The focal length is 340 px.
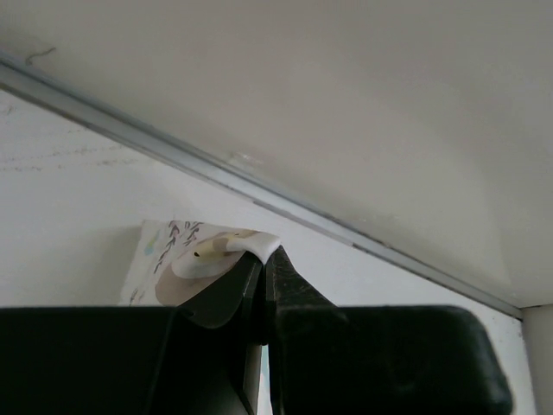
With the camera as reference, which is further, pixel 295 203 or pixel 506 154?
pixel 295 203

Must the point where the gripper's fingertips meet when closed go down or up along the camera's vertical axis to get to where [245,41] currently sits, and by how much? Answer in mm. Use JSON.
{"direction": "up", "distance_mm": 169}

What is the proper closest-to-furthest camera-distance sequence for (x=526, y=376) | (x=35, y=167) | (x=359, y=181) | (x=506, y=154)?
1. (x=35, y=167)
2. (x=506, y=154)
3. (x=359, y=181)
4. (x=526, y=376)

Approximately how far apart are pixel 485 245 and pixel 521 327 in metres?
0.354

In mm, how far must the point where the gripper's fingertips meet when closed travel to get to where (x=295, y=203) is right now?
370

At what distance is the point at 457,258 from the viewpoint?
2.047 ft

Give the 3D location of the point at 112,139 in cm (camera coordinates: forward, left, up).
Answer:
(39.4, 19.5, 8.5)

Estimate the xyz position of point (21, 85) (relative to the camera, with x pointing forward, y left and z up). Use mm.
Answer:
(359, 276, 136)

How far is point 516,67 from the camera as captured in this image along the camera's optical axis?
280 mm

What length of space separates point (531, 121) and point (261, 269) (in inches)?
13.72

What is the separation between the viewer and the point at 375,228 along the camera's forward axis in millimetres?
576

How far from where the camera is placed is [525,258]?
584 millimetres

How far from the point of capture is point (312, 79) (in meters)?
0.326

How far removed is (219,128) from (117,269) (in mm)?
198

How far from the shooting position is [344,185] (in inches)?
18.88

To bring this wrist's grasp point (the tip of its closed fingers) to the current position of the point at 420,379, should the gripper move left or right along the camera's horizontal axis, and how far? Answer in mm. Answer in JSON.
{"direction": "right", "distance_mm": 18}

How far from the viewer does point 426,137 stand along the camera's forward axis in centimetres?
36.9

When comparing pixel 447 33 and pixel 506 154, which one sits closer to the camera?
pixel 447 33

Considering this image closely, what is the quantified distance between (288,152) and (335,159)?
6.1 cm

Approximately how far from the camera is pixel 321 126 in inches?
15.01

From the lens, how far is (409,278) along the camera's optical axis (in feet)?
1.977

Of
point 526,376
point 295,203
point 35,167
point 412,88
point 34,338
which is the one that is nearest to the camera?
point 34,338

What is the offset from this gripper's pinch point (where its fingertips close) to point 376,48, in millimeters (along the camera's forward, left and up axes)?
(137, -89, 156)

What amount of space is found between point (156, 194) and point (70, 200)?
0.089 metres

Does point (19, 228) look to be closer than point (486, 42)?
No

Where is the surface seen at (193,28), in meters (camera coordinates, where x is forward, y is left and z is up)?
(0.299, 0.076, 0.163)

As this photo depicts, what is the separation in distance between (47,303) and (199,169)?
0.735 feet
